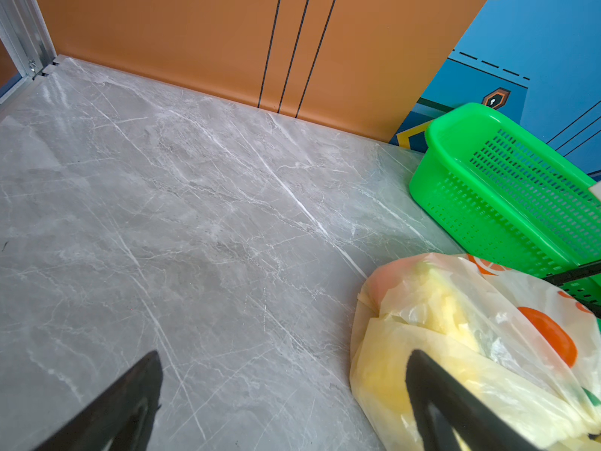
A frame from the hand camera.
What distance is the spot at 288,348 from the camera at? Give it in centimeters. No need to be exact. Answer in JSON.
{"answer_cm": 24}
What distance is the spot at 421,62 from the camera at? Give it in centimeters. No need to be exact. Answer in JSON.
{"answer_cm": 42}
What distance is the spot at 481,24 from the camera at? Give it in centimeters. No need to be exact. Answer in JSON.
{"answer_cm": 38}
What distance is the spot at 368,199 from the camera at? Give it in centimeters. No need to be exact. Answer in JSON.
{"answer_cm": 39}
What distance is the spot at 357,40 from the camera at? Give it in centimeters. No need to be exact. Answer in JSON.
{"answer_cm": 38}
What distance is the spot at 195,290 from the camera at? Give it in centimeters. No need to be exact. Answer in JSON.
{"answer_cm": 24}
